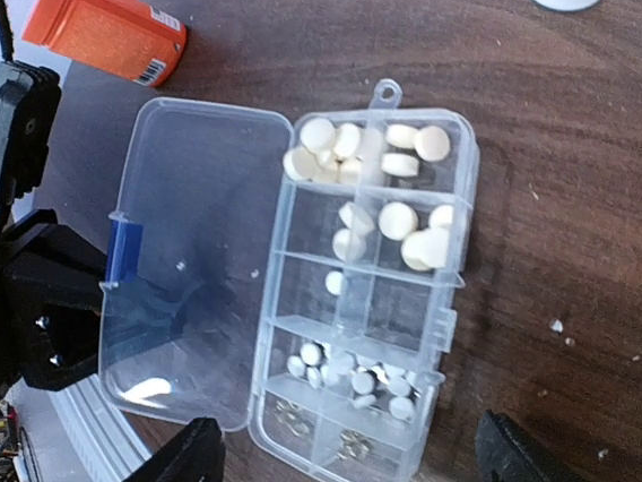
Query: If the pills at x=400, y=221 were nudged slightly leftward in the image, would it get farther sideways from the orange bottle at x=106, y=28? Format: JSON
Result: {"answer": "no"}
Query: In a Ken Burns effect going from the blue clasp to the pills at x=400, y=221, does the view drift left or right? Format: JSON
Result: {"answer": "right"}
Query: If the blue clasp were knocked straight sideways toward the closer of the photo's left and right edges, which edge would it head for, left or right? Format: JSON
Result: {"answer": "left"}
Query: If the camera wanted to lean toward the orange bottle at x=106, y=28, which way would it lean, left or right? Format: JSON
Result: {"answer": "left"}
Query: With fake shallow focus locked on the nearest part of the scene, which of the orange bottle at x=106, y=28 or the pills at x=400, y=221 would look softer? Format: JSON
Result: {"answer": "the orange bottle"}
